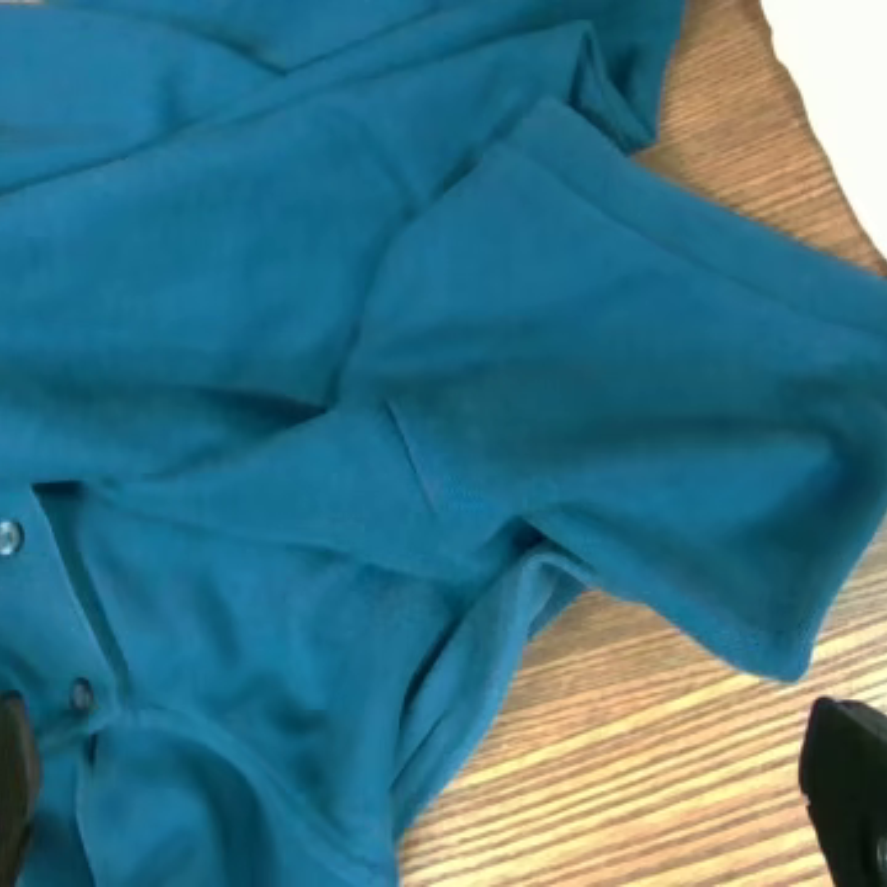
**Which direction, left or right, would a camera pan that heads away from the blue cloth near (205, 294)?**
right

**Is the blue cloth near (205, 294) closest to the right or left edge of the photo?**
left

